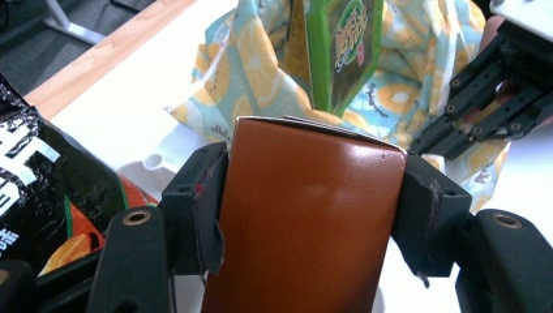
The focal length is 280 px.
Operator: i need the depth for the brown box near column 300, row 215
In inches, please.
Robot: Roughly 3.2 in.
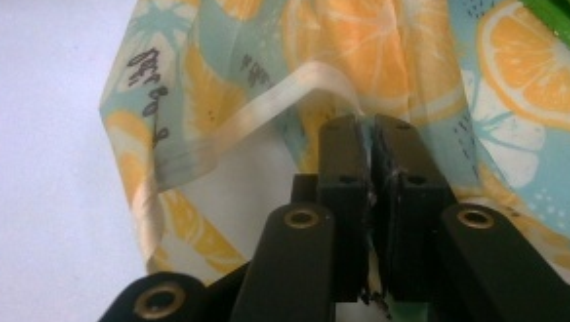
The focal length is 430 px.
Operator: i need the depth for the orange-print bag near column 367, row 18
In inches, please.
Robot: Roughly 3.7 in.
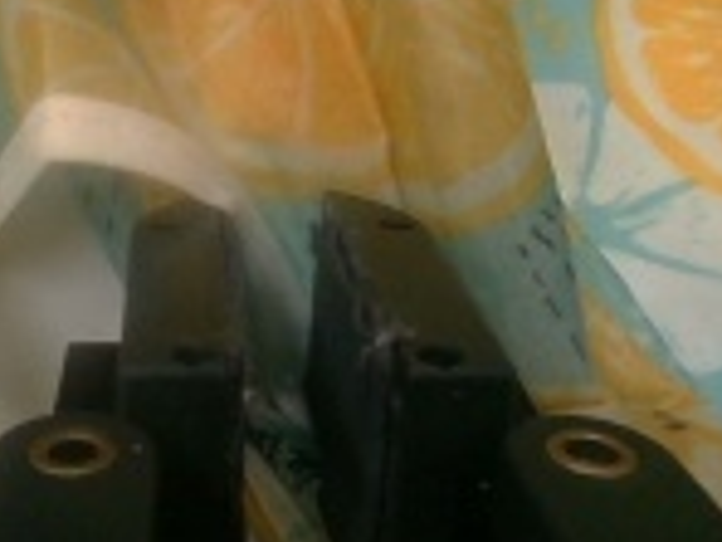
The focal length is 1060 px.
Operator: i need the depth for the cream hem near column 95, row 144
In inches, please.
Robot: Roughly 3.3 in.
